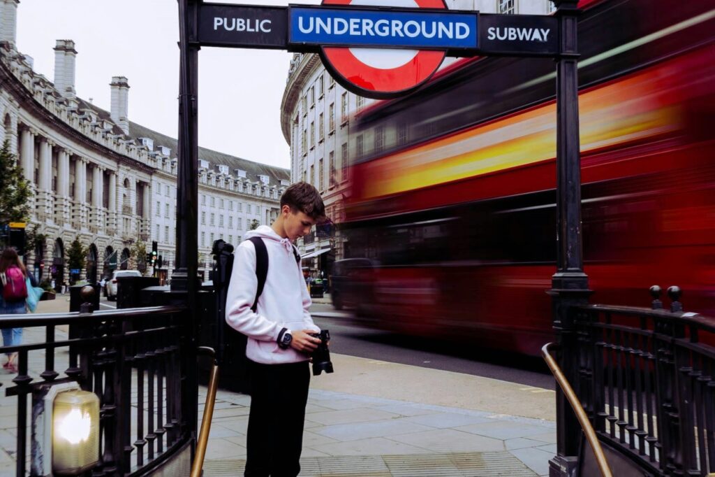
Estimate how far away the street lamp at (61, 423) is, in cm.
243.8
